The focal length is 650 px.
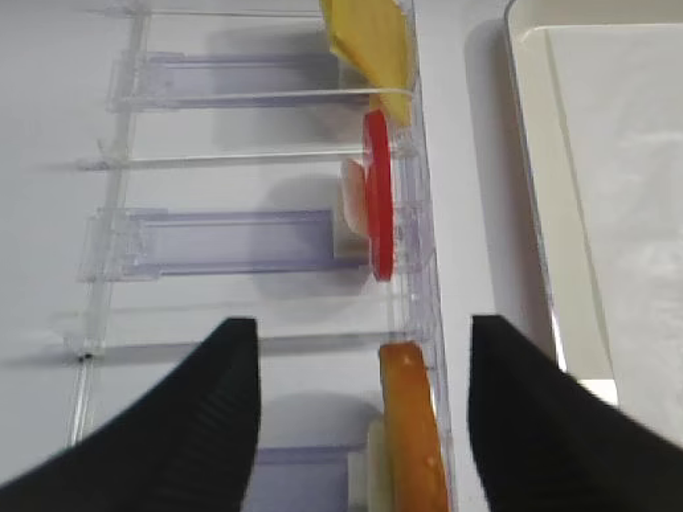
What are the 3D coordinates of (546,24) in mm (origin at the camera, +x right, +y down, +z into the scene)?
(131, -148, 405)

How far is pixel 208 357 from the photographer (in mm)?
101

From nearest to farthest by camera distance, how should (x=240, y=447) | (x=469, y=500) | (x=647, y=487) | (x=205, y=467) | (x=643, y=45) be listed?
1. (x=647, y=487)
2. (x=205, y=467)
3. (x=240, y=447)
4. (x=469, y=500)
5. (x=643, y=45)

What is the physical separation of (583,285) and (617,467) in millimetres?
292

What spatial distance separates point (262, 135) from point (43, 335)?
0.526 ft

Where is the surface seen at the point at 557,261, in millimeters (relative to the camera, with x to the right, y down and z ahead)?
(117, 3, 349)

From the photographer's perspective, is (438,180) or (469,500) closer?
(469,500)

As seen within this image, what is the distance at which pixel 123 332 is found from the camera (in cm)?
34.5

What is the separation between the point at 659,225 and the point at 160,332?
275 millimetres

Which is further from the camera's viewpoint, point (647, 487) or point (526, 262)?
point (526, 262)

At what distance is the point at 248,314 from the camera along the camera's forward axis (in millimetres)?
346

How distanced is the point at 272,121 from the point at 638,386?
9.77 inches

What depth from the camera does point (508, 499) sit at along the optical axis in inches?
4.07

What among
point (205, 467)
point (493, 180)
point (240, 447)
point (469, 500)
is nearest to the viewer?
point (205, 467)

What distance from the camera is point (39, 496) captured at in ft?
0.217

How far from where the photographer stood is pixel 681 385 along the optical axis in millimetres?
323

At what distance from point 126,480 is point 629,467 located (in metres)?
0.052

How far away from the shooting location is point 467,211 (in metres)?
0.364

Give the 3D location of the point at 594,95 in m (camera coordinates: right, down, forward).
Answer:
(0.154, -0.098, 0.387)

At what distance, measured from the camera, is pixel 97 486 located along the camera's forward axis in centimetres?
6.8

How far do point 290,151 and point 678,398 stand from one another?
0.243 meters

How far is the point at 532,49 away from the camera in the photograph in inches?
15.79
